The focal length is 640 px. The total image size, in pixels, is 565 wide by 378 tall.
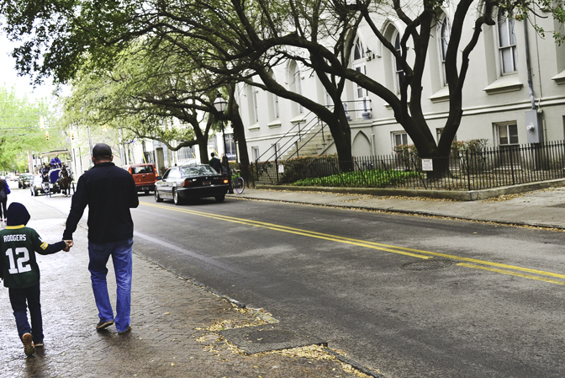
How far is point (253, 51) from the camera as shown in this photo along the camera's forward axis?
20.8 meters

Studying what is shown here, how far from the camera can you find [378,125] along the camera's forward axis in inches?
1274

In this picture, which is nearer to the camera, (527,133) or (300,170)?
(527,133)

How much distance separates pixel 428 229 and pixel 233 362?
26.9 ft

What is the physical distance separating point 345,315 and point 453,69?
14.6m

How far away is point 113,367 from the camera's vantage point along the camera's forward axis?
18.6 feet

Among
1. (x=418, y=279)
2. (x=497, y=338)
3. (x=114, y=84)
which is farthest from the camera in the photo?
(x=114, y=84)

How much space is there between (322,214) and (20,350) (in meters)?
11.7

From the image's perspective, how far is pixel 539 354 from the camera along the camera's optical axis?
5261 mm

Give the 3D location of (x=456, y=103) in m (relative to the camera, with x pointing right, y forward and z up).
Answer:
(5.44, 19.80, 2.66)

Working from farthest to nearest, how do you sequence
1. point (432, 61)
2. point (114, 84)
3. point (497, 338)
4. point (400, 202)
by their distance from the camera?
point (114, 84)
point (432, 61)
point (400, 202)
point (497, 338)

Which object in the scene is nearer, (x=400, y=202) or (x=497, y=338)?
(x=497, y=338)

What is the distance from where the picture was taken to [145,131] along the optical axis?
4194 cm

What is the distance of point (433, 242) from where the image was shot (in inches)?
444

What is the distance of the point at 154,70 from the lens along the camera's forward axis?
28336 millimetres

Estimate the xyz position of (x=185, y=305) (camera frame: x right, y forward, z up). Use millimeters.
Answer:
(-1189, 7846, -1420)

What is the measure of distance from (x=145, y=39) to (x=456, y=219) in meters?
20.9

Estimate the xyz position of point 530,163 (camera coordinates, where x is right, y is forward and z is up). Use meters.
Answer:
(8.67, 22.07, 0.88)

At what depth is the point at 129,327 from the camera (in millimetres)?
6868

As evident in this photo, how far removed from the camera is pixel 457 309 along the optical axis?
22.3 feet

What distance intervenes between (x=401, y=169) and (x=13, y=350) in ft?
60.1

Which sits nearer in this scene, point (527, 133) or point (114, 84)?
point (527, 133)

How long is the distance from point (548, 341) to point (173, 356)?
3.33 m
